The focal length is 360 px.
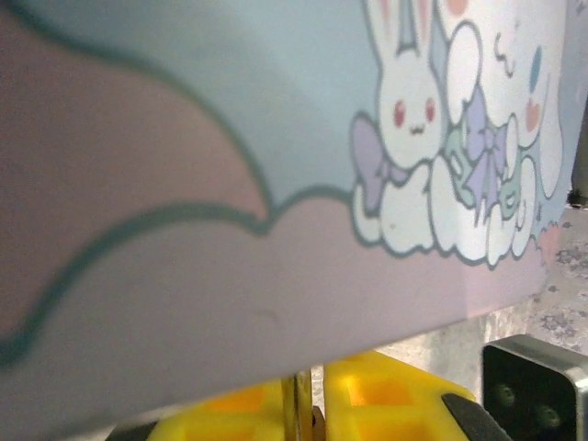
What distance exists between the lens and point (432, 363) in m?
0.264

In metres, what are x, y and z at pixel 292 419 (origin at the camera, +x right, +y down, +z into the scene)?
(-0.001, 0.032, 0.057)

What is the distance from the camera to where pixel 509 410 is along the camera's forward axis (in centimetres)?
15.1

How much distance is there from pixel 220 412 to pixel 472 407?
41 mm

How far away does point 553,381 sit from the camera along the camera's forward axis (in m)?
0.135

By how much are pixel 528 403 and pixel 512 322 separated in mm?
366

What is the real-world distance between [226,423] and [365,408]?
0.022 meters

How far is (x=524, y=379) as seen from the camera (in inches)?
5.70

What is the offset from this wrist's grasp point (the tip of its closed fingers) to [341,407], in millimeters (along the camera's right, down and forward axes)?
(6, -5, -34)

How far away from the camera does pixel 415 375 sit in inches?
2.67

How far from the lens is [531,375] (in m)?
0.142

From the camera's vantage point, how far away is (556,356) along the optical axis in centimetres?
14.5

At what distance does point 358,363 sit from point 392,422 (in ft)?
0.049

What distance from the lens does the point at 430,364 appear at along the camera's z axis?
26.2 cm

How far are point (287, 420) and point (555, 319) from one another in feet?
2.284

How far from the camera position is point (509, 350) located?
0.494ft

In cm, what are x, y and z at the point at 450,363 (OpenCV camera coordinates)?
(12.6, 11.8, 29.7)

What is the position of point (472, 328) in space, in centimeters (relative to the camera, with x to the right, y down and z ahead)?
(15.9, 9.8, 32.8)
